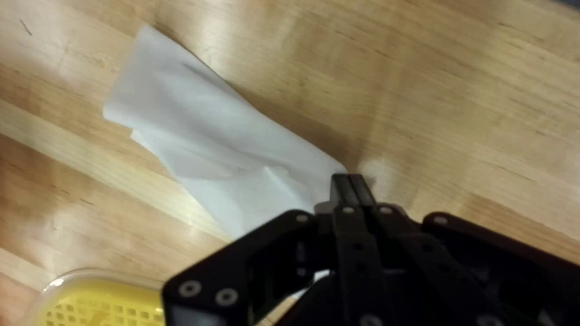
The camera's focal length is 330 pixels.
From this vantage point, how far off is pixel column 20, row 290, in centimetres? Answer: The depth of pixel column 20, row 290 is 29.0 cm.
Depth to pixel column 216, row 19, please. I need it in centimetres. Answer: The z-distance from the camera to pixel column 216, row 19 is 18.6 cm.
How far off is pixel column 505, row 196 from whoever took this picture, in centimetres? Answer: Measured from the camera, pixel column 505, row 196 is 18.8 cm away.
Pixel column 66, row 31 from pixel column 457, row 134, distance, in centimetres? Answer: The estimated distance from pixel column 457, row 134 to pixel column 66, row 31 is 24.0 cm.
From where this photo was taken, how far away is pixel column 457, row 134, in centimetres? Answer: The distance between the lens and pixel column 457, row 134 is 18.2 cm.
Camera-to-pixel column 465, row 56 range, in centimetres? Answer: The range from the camera to pixel column 465, row 56 is 17.0 cm.
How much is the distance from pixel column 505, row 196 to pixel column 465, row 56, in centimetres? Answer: Going straight from pixel column 505, row 196 to pixel column 465, row 56 covers 8.2 cm.
